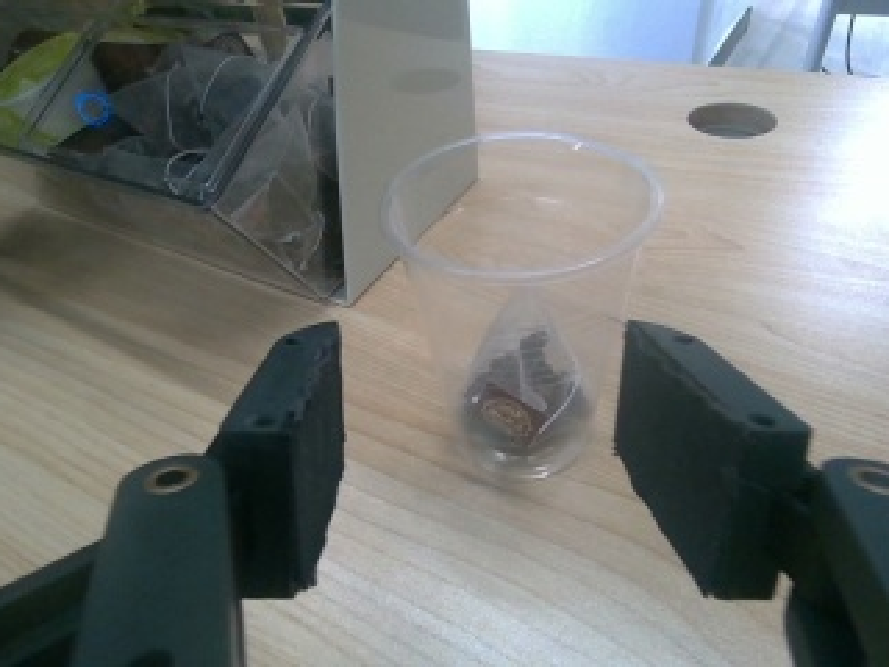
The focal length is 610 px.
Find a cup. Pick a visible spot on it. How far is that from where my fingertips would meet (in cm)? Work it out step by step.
Where the fingertips would meet: at (477, 368), depth: about 11.2 cm
Cup: at (518, 212), depth: about 20.7 cm
Forward = object depth - fingertip depth = 20.7 - 11.2 = 9.5 cm
Right of the fingertips: about 2.2 cm
Down from the fingertips: about -4.8 cm
Total distance = sqrt(forward^2 + right^2 + down^2) = sqrt(9.5^2 + 2.2^2 + (-4.8)^2) = 10.9 cm
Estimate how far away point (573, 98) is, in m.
0.42
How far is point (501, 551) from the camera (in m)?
0.18
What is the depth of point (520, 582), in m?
0.17
